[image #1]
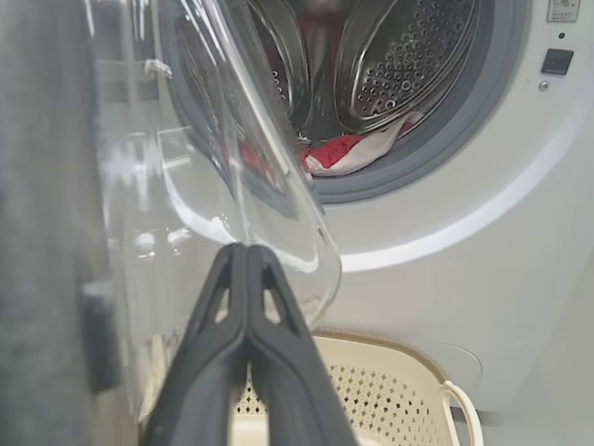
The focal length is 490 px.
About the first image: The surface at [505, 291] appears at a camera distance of 21 inches.
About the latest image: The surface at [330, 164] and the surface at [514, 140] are 6 inches apart.
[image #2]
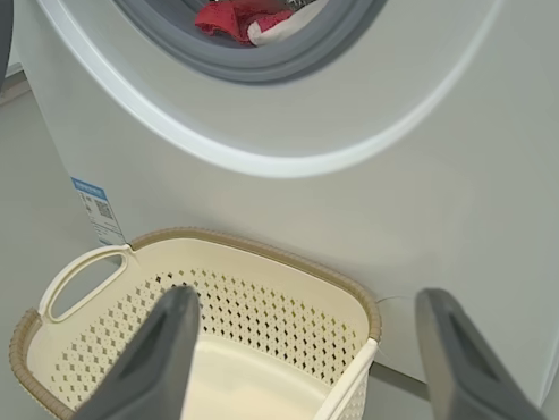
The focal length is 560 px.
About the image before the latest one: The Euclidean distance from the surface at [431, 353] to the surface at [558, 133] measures 11 inches.
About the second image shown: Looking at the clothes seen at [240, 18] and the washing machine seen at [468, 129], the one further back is the clothes.
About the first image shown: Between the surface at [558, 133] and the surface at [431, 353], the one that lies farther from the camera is the surface at [431, 353].
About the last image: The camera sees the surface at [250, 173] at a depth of 20 inches.
